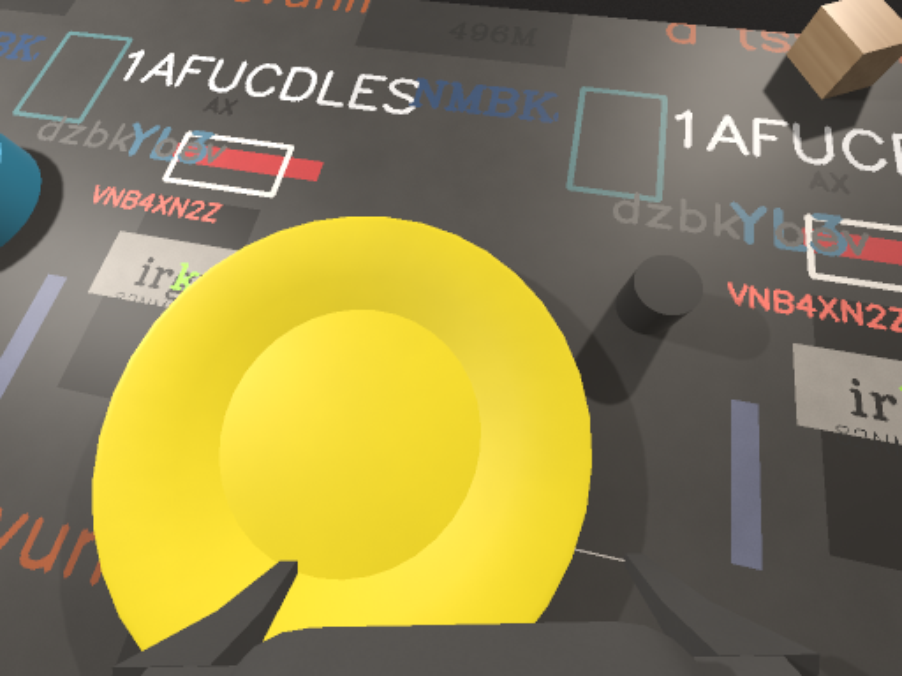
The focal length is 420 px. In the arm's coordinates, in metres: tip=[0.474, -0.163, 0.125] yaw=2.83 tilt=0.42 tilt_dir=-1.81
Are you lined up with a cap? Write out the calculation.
Cap: pixel (659, 294)
Where the gripper would land: (463, 541)
Gap right in the image: about 0.096 m
Gap up in the image: about 0.104 m
Image right, in the arm's axes = (cos(yaw), sin(yaw)) = (cos(2.83), sin(2.83)) = (-0.952, 0.307)
Image up, in the arm's axes = (-sin(yaw), cos(yaw)) = (-0.307, -0.952)
Move = gap right * image right + gap up * image up = 0.096 * (-0.952, 0.307) + 0.104 * (-0.307, -0.952) = (-0.123, -0.070) m
Target = tip + move = (0.474, -0.163) + (-0.123, -0.070) = (0.351, -0.233) m
Length of the move = sqrt((-0.123)^2 + (-0.070)^2) = 0.142 m
Lined up (within 0.02 m)? 0.142 >= 0.02, so no
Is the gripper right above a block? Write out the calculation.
Block: pixel (848, 46)
Where the gripper would land: (463, 541)
Gap right in the image: about 0.228 m
Gap up in the image: about 0.253 m
Image right, in the arm's axes = (cos(yaw), sin(yaw)) = (cos(2.83), sin(2.83)) = (-0.952, 0.307)
Image up, in the arm's axes = (-sin(yaw), cos(yaw)) = (-0.307, -0.952)
Move = gap right * image right + gap up * image up = 0.228 * (-0.952, 0.307) + 0.253 * (-0.307, -0.952) = (-0.295, -0.171) m
Target = tip + move = (0.474, -0.163) + (-0.295, -0.171) = (0.179, -0.334) m
Length of the move = sqrt((-0.295)^2 + (-0.171)^2) = 0.341 m
Lined up (within 0.02 m)? 0.341 >= 0.02, so no
